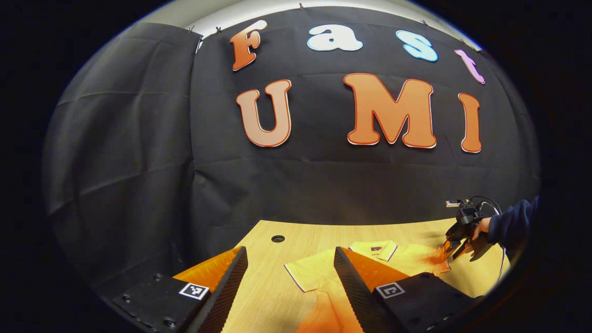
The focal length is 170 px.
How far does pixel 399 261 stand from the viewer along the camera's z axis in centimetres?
33.0

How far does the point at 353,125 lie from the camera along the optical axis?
55.3 cm

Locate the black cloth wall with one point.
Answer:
(128, 159)

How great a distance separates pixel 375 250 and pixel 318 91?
634mm

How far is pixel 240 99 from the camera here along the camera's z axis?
0.627m

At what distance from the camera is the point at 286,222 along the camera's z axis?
70.1 centimetres

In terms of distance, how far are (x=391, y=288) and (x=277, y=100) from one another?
66.1 centimetres

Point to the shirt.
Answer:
(321,300)

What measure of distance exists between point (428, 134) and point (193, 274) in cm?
71.0

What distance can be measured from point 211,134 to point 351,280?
2.502 ft

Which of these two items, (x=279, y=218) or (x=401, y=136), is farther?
(x=279, y=218)

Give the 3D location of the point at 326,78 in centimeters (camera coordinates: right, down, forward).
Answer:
(11.5, -37.4, 53.2)

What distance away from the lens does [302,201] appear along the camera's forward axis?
0.665 m

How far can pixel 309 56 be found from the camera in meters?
0.520

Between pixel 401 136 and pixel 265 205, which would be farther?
pixel 265 205

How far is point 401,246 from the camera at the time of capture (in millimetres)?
400

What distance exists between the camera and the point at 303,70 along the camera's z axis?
54.3cm

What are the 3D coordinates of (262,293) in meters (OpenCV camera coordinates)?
(-0.076, 0.337, 0.280)
